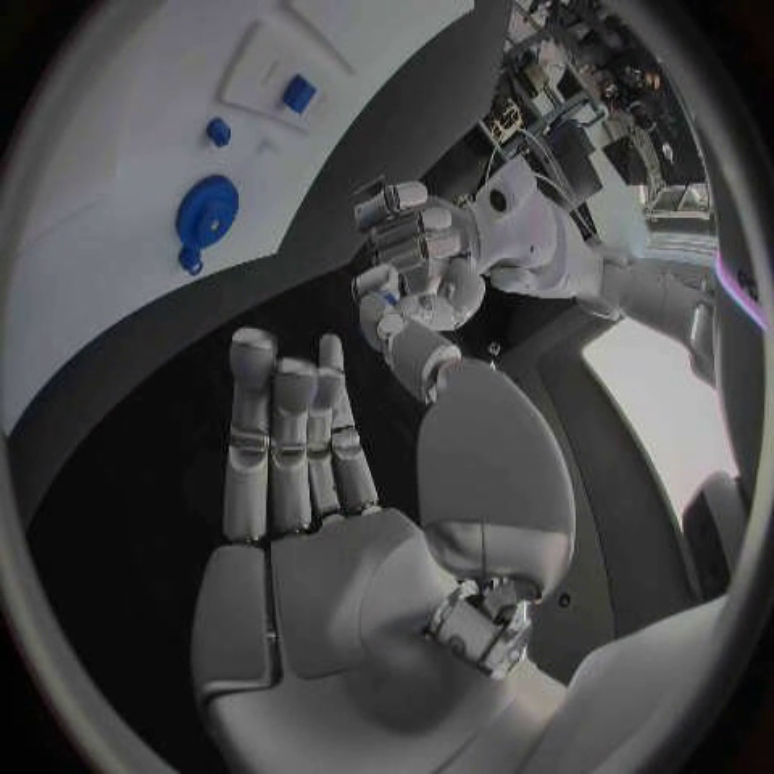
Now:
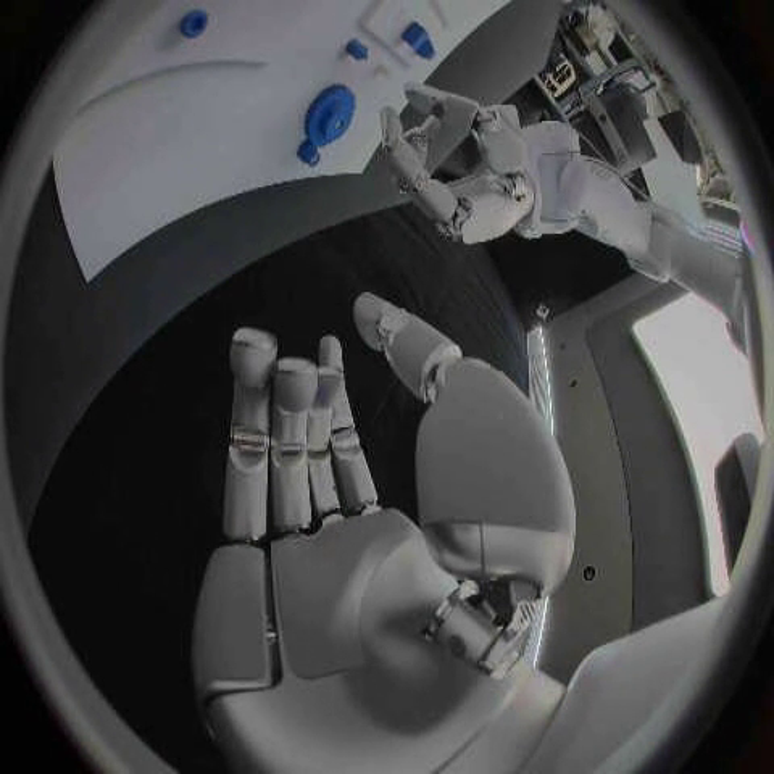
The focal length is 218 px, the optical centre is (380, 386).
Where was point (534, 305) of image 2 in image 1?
[486, 343]
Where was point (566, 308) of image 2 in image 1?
[516, 343]
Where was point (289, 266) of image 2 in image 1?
[226, 334]
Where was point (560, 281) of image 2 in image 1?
[510, 317]
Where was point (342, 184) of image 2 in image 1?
[255, 268]
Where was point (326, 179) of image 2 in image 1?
[231, 269]
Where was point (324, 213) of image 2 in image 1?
[240, 299]
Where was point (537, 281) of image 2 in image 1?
[487, 320]
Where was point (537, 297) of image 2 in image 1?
[488, 335]
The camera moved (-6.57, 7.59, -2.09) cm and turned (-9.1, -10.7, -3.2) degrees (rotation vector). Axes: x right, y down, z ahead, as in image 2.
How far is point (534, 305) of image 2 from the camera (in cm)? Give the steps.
Same point in image 1: (486, 343)
Lens distortion: too large to triangulate
Depth by eye: about 246.6 cm
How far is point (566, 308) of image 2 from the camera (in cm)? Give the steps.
Same point in image 1: (516, 343)
Lens distortion: too large to triangulate
Depth by eye: about 231.1 cm
